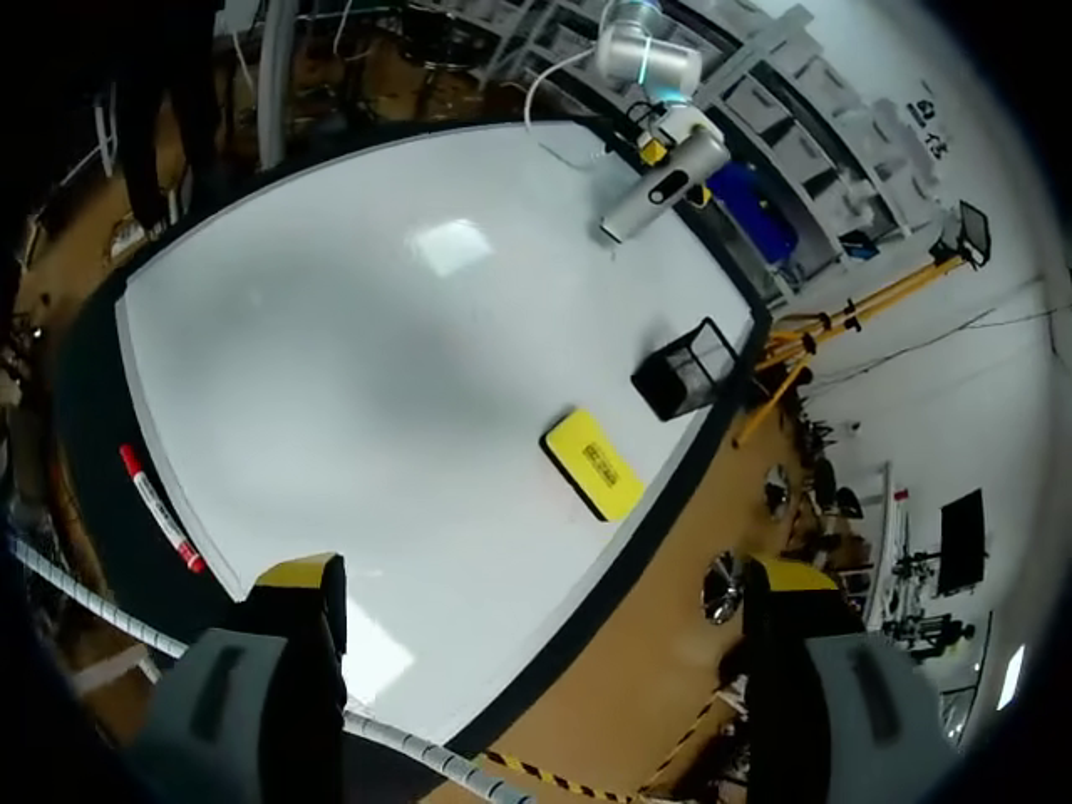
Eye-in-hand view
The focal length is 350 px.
longest side of the yellow eraser seen at [578, 448] - 10.8 cm.
measured depth of the yellow eraser seen at [578, 448] - 32.0 cm.
